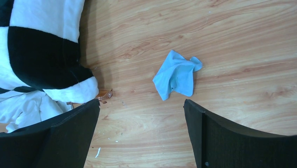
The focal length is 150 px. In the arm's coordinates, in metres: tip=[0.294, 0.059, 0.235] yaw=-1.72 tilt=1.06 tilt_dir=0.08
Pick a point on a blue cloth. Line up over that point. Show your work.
Blue cloth: at (177, 75)
Spot straight below the gripper: (179, 104)
Gap right in the image: about -0.001 m
Gap up in the image: about 0.066 m
Image right, in the arm's axes = (cos(yaw), sin(yaw)) = (cos(-1.72), sin(-1.72)) = (-0.149, -0.989)
Image up, in the arm's axes = (-sin(yaw), cos(yaw)) = (0.989, -0.149)
Move = gap right * image right + gap up * image up = -0.001 * (-0.149, -0.989) + 0.066 * (0.989, -0.149) = (0.065, -0.009) m
New position = tip + move = (0.294, 0.059) + (0.065, -0.009) = (0.359, 0.050) m
Distance to move = sqrt(0.065^2 + (-0.009)^2) = 0.066 m
Lined up before the move (within 0.02 m)? 0.066 >= 0.02, so no
